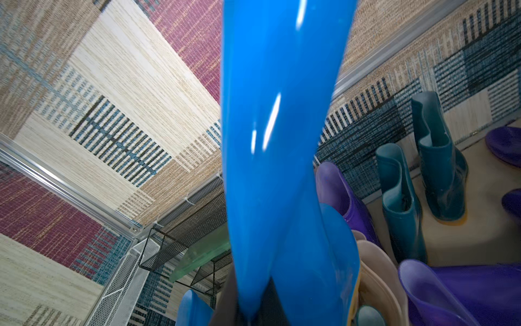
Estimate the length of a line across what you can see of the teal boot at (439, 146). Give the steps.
True size ~ 29.6 cm
Opposite edges: (429, 91), (455, 224)
Size in the image = sqrt((455 - 429)**2 + (224 - 91)**2) = 136 px
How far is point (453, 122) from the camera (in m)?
0.543
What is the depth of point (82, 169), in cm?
50.1
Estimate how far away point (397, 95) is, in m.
0.506
